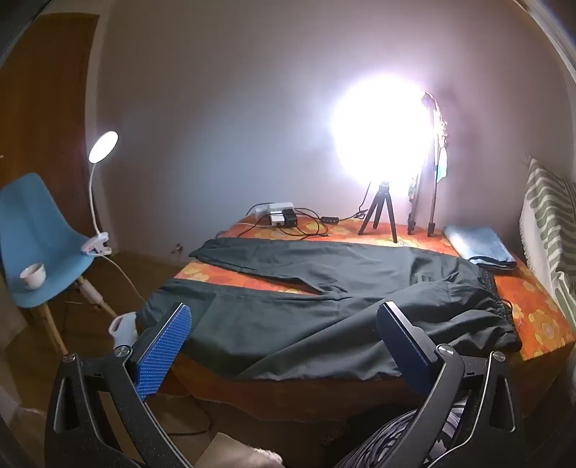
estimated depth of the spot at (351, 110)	638 millimetres
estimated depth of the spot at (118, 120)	904 millimetres
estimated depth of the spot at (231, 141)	803 millimetres
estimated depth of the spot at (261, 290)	455 millimetres
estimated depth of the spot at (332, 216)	818 millimetres
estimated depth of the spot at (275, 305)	409 millimetres
